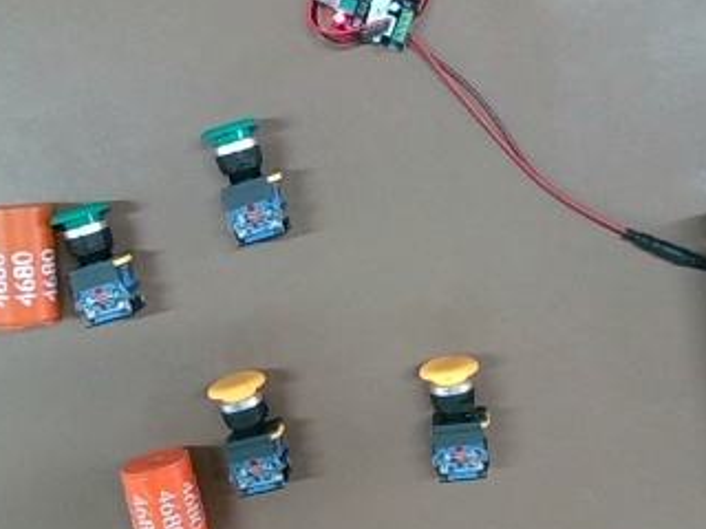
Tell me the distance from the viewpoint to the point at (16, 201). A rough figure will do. roughly 23 inches
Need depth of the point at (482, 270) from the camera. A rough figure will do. roughly 22 inches
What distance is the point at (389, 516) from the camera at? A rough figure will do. roughly 23 inches
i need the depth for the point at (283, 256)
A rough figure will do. roughly 23 inches
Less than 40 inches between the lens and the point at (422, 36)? yes
